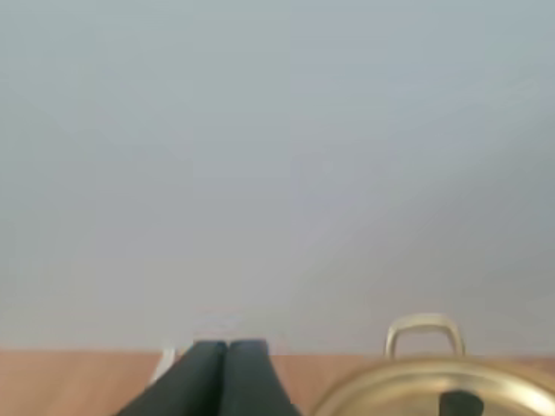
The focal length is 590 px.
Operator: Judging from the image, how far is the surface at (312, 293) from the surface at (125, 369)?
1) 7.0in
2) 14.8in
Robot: 1
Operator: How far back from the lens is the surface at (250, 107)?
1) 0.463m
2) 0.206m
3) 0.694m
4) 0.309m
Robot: 1
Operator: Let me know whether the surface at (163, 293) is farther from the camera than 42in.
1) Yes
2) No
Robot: 2
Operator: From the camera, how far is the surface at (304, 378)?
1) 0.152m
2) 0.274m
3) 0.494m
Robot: 3
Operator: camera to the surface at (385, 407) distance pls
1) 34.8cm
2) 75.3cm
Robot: 1
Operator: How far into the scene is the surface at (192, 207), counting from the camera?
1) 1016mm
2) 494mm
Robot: 2
